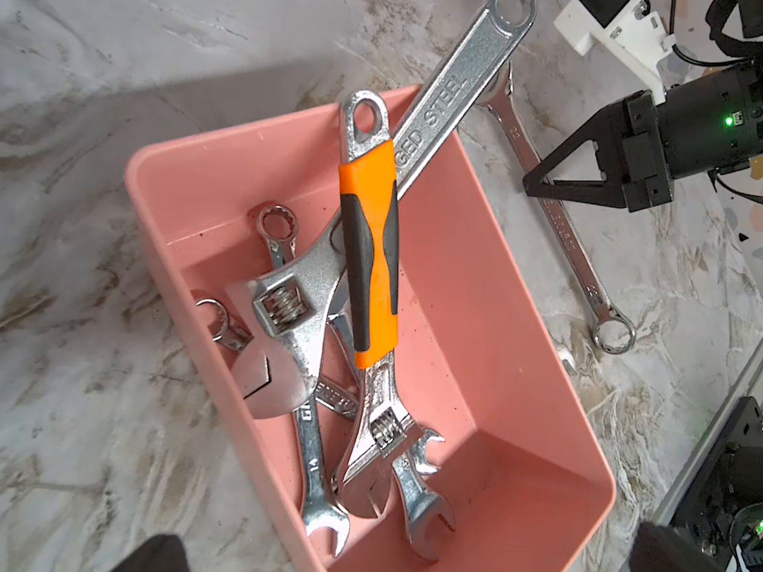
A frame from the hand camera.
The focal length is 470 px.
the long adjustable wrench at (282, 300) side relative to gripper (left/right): left
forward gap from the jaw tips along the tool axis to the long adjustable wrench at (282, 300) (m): 0.135
